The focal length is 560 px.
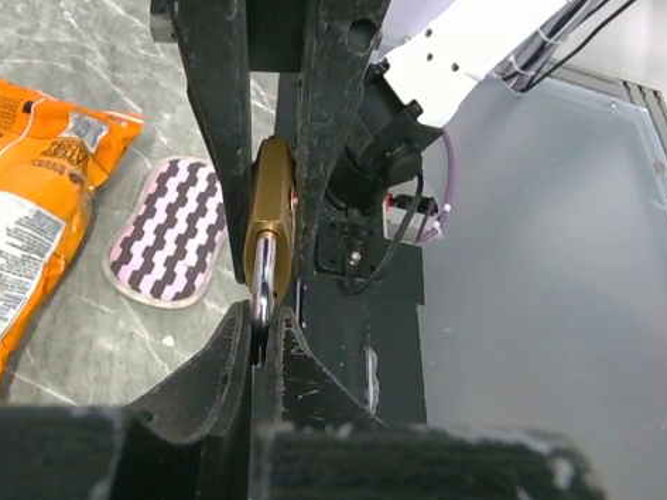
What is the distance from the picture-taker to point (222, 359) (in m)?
0.10

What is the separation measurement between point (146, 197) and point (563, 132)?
0.57 m

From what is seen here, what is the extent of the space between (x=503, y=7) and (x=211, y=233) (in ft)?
0.95

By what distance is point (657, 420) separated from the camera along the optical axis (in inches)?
22.98

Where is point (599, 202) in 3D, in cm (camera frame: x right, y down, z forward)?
(33.5, -6.0, 72.4)

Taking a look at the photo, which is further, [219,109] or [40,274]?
[40,274]

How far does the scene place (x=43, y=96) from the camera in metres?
0.47

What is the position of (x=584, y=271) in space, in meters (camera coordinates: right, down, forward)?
(0.284, 0.025, 0.651)

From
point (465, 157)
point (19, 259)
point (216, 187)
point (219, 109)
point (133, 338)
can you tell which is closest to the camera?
point (219, 109)

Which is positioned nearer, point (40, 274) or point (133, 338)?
point (40, 274)

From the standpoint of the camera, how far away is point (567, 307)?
0.61m

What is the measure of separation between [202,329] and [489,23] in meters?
0.33

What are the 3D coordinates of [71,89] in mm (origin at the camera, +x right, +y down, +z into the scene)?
(-259, -159, 526)

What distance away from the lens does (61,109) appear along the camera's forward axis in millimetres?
463

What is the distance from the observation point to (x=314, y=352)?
482 mm

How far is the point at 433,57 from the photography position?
42.8cm

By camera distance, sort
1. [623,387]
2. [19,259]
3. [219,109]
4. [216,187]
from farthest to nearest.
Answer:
[623,387]
[216,187]
[19,259]
[219,109]

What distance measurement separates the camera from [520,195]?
2.216 feet

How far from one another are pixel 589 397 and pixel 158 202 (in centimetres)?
45.7

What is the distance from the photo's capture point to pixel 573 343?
0.59m

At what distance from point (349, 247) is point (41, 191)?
0.28 meters

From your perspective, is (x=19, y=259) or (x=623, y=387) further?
(x=623, y=387)

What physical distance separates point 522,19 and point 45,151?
1.266 ft
